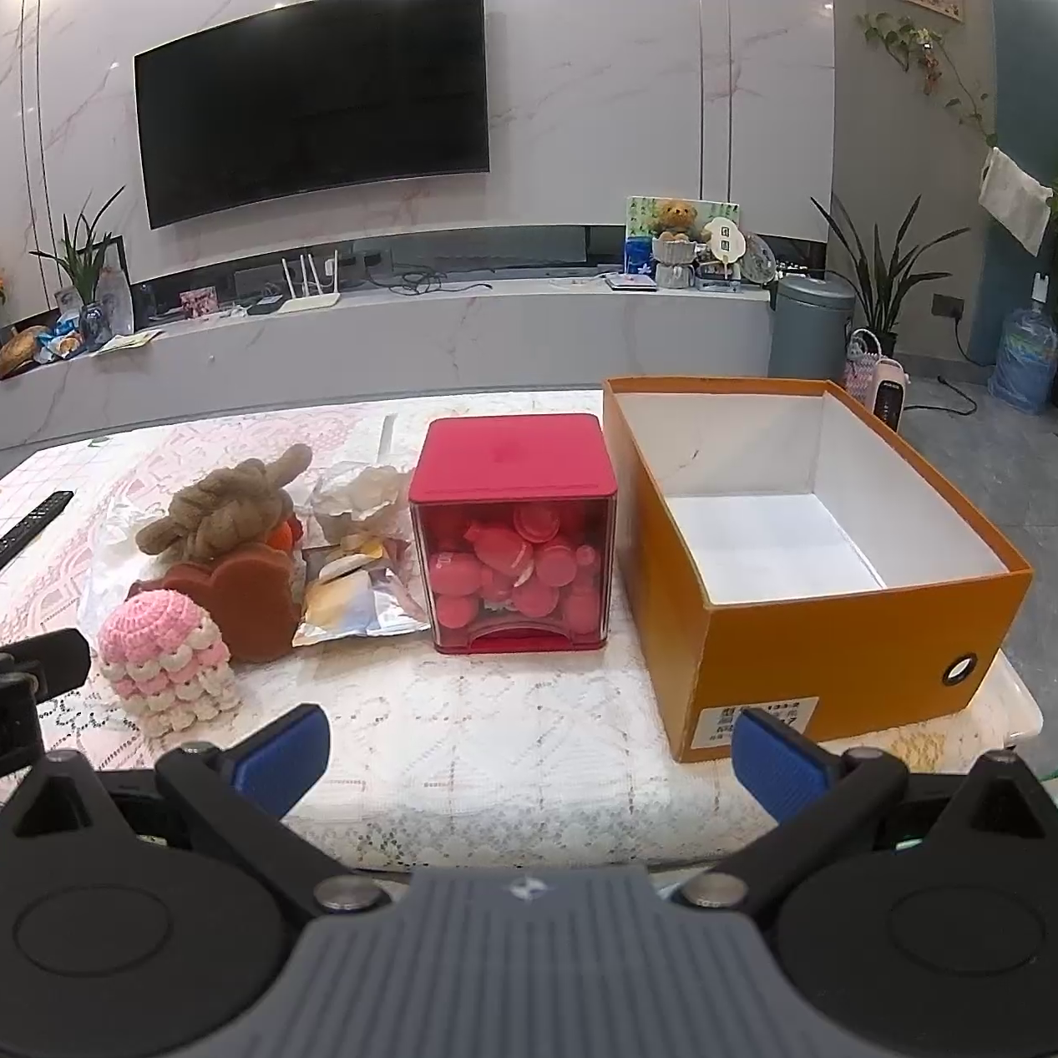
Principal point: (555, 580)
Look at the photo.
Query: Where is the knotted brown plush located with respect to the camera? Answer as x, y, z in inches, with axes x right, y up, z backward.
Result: [-7.6, 1.5, -14.7]
